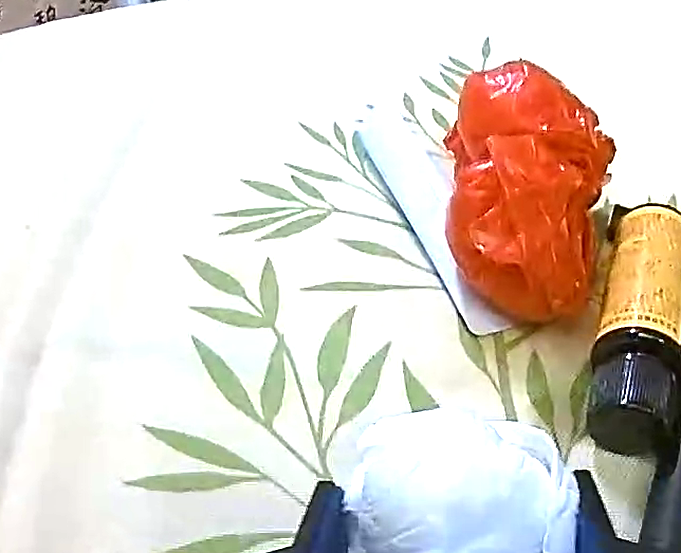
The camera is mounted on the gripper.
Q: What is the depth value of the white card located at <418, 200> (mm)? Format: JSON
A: {"value_mm": 189}
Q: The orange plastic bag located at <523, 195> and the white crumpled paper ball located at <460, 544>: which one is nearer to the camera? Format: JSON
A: {"value": "white crumpled paper ball"}
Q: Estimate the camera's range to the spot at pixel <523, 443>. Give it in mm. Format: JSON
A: {"value_mm": 107}
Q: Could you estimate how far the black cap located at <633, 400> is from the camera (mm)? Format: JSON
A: {"value_mm": 124}
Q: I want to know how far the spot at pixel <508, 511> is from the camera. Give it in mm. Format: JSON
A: {"value_mm": 97}
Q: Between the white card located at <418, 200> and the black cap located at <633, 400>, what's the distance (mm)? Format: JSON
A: {"value_mm": 90}
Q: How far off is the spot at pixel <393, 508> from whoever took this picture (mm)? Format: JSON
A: {"value_mm": 101}
